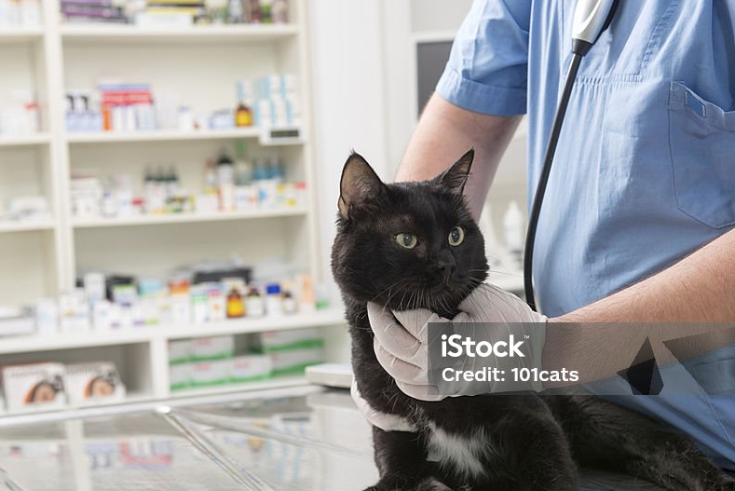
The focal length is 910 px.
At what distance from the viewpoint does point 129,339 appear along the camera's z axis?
10.5 ft

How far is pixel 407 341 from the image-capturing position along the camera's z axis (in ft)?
2.68

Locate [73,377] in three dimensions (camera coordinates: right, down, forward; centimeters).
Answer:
(-106, 48, 322)

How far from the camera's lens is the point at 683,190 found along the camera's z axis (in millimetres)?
937

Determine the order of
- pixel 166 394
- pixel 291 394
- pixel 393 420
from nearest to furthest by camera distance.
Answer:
1. pixel 393 420
2. pixel 291 394
3. pixel 166 394

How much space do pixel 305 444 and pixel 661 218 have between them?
0.52 m

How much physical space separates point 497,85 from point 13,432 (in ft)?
2.81

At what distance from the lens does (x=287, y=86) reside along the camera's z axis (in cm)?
367

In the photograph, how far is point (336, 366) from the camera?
5.17ft

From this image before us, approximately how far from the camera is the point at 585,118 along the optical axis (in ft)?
3.37

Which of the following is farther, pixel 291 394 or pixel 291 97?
pixel 291 97

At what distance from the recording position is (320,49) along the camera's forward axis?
3.66 meters

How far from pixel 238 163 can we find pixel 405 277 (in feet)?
9.99

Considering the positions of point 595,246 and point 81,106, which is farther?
point 81,106

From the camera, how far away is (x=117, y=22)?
3.49 meters

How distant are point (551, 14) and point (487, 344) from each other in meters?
0.51

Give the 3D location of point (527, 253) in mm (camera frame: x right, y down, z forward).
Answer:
(189, 10, 1078)

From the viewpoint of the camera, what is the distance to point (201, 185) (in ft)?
12.6

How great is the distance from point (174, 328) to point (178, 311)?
0.41 ft

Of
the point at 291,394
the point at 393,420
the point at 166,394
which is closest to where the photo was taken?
the point at 393,420

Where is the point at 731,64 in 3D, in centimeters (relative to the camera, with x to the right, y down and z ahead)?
(36, -18, 93)

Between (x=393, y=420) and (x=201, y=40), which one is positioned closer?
(x=393, y=420)

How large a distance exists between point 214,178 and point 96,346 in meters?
0.83
